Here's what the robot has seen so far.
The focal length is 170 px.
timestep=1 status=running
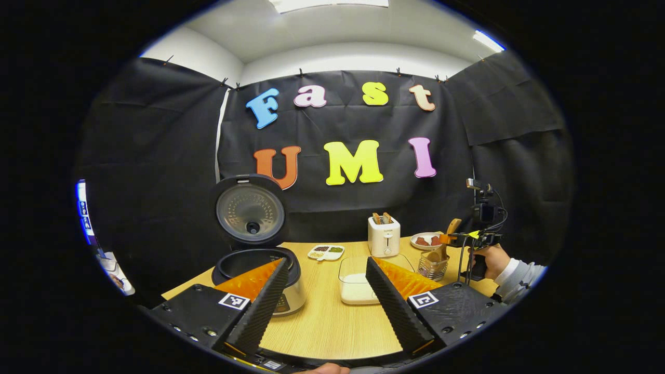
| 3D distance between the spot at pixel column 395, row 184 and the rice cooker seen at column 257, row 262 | 83 cm. |
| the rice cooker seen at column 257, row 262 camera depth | 41 cm. |
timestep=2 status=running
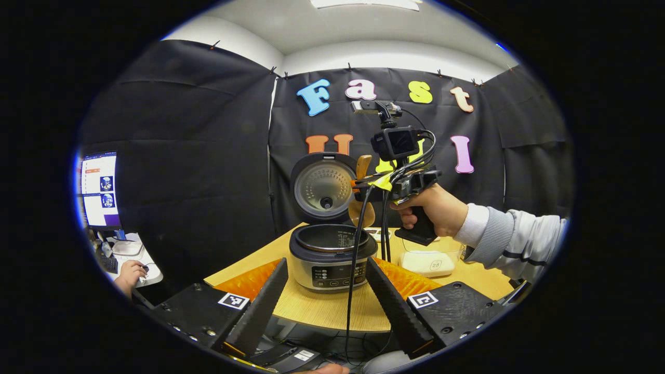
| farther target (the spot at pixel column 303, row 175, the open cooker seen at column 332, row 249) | The spot at pixel column 303, row 175. |
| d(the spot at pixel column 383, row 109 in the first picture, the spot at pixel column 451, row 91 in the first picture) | 68 cm. |
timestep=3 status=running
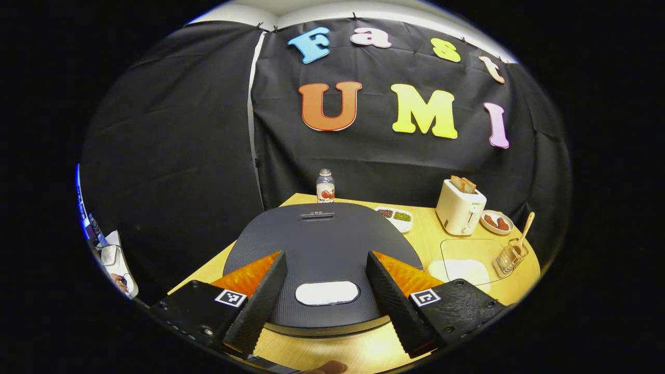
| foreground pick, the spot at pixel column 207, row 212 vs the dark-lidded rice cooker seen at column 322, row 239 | The dark-lidded rice cooker seen at column 322, row 239. |
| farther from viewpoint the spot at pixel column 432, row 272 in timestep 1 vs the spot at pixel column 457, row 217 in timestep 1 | The spot at pixel column 457, row 217 in timestep 1. |
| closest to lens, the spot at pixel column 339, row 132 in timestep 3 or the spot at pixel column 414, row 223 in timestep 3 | The spot at pixel column 414, row 223 in timestep 3. |
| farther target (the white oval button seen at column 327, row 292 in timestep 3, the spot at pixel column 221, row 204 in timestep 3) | The spot at pixel column 221, row 204 in timestep 3. |
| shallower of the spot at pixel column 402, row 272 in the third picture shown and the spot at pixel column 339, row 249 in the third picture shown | The spot at pixel column 402, row 272 in the third picture shown. |
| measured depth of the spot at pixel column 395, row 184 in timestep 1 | 92 cm. |
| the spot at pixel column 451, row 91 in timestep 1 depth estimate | 80 cm. |
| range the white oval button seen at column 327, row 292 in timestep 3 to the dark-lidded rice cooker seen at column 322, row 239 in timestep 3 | 8 cm. |
